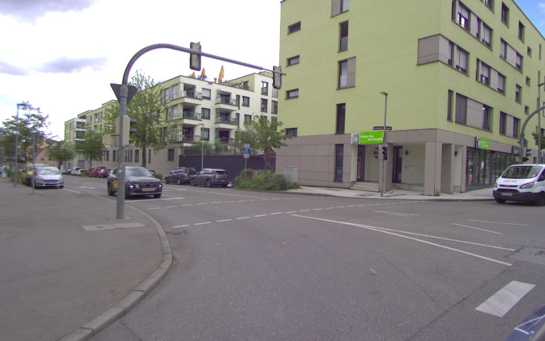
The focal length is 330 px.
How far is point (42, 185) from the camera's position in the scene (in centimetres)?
2373

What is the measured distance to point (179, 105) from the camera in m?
45.6

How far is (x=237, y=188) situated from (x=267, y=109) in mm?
33882

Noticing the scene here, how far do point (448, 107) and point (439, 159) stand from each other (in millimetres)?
3346

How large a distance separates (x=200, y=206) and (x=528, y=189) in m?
15.1

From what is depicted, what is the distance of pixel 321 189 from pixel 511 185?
10.4m

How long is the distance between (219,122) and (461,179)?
3384 cm

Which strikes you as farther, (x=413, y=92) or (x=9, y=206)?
(x=413, y=92)

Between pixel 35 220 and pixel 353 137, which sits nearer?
pixel 35 220

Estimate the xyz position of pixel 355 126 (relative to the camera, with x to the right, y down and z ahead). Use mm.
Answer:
(6111, -3086, 24201)

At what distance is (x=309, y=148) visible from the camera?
27449 mm

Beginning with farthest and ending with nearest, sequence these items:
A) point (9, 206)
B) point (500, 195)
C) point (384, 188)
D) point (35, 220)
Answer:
1. point (384, 188)
2. point (500, 195)
3. point (9, 206)
4. point (35, 220)

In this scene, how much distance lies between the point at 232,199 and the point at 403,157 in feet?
49.6

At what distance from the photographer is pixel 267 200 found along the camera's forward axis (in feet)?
50.8

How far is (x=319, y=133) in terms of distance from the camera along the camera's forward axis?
2664cm

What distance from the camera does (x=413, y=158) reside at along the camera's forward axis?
2461cm

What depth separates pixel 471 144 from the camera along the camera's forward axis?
23.5 metres

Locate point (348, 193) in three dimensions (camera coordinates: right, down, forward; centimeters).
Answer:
(478, 137, 2079)

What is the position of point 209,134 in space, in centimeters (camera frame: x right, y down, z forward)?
(-950, -524, 4895)

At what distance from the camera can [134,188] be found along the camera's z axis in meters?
15.7

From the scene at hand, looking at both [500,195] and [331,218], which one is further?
[500,195]

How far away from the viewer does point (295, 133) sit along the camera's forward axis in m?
29.1

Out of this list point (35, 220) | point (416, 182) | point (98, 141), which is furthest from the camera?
point (98, 141)
